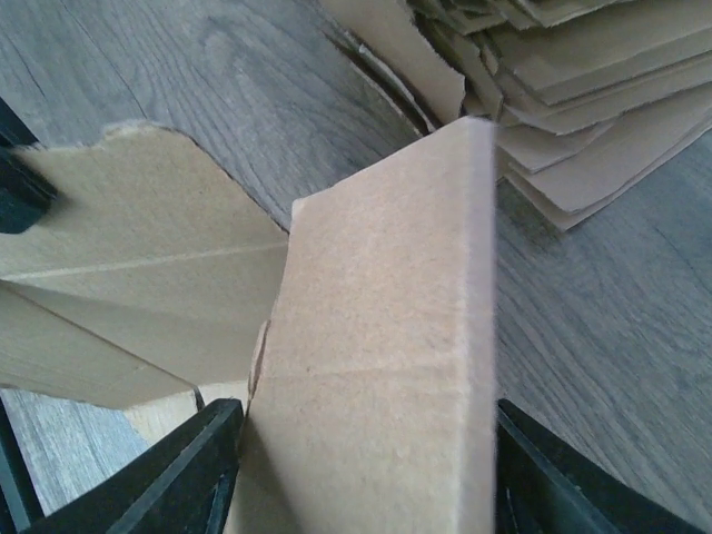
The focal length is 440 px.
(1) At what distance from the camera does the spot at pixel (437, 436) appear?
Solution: ~6.0 centimeters.
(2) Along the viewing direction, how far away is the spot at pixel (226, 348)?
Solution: ~19.6 centimeters.
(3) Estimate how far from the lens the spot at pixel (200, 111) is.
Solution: ~36.6 centimeters.
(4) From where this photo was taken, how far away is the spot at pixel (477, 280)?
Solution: ~6.6 centimeters.
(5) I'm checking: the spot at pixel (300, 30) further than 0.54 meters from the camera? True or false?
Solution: False.
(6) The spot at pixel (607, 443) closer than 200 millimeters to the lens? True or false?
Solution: False.
